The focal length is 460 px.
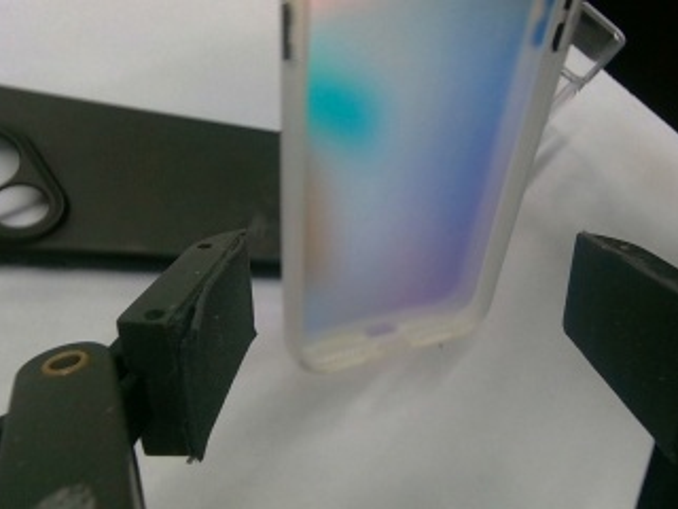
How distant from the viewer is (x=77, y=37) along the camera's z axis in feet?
0.751

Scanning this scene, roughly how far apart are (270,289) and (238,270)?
0.335ft

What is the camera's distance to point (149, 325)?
6.9 cm

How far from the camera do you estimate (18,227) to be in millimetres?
162

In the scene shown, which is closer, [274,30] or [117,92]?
[117,92]

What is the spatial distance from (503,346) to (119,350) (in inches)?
7.49

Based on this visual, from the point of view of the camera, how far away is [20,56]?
0.697ft

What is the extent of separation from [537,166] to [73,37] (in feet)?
0.911

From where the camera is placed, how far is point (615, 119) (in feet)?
1.232

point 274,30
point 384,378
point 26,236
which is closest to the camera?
point 26,236

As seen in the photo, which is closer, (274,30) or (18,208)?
(18,208)

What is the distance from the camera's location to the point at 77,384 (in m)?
0.065

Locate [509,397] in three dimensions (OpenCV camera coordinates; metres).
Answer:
(0.079, 0.067, 0.209)

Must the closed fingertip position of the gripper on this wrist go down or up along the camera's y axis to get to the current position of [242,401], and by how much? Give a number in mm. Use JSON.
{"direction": "down", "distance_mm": 46}

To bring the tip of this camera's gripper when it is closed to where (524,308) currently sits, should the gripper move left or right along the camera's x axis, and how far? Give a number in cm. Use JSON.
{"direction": "right", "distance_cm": 8.3}

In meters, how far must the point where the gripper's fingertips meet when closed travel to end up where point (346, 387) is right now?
0.088

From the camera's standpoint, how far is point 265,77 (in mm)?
259

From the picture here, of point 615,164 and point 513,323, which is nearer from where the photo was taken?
point 513,323

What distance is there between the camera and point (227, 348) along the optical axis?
3.53 inches

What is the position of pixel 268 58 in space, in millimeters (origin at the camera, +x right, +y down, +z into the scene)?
(-41, -114, 268)

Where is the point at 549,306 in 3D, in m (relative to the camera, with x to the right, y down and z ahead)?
(0.116, 0.029, 0.247)

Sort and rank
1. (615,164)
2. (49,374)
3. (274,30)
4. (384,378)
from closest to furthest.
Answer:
(49,374), (384,378), (274,30), (615,164)

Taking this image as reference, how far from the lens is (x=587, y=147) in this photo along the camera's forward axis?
34.1cm

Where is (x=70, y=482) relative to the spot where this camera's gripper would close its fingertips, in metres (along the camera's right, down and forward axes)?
(-0.044, 0.016, -0.064)

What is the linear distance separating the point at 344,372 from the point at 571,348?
129 mm

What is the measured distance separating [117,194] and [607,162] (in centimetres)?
33.3

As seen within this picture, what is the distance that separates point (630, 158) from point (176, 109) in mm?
337
